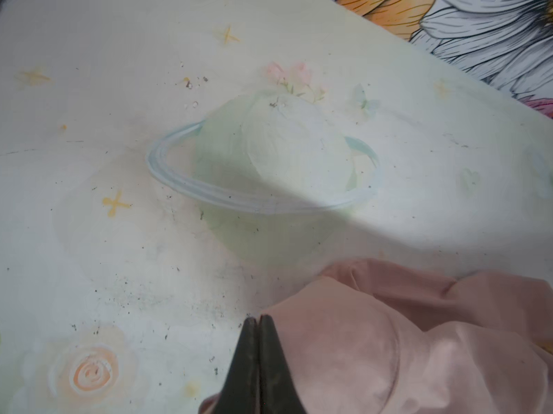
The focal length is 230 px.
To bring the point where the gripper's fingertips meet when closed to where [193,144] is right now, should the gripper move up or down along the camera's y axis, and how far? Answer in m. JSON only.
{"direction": "up", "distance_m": 0.110}

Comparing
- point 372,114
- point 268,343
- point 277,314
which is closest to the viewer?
point 268,343

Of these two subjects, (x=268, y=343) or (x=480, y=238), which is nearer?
(x=268, y=343)

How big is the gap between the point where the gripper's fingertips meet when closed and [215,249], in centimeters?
14.6

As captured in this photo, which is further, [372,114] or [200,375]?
[372,114]

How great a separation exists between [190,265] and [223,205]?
64 mm

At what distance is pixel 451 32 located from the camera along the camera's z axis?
359mm

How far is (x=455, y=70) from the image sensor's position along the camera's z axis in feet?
1.282

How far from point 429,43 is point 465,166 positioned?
19.0cm

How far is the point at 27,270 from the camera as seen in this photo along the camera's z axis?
0.587ft

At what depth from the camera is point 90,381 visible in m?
0.184

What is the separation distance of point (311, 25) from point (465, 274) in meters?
0.373

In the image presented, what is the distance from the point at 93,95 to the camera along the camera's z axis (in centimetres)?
21.3

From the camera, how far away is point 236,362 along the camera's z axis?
71 millimetres

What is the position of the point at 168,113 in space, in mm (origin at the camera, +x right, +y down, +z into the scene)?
(-115, -92, 234)

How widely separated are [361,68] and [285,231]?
0.243m

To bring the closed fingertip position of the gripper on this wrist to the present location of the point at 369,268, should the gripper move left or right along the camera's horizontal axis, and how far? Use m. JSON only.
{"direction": "right", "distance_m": 0.114}

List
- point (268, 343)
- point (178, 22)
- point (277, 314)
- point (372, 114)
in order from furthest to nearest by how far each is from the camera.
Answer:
point (372, 114)
point (178, 22)
point (277, 314)
point (268, 343)

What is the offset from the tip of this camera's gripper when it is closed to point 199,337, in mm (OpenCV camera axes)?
(-64, 66, 120)

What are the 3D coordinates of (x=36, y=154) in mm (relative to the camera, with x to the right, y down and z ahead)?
(-216, -44, 191)

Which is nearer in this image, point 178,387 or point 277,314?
point 277,314

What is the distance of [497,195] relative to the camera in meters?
0.376

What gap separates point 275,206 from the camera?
25.8cm

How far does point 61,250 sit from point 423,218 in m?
0.403

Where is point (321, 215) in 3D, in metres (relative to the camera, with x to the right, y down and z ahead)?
(0.051, 0.008, 0.275)

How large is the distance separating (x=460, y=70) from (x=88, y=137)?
0.532 meters

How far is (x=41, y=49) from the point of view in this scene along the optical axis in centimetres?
20.3
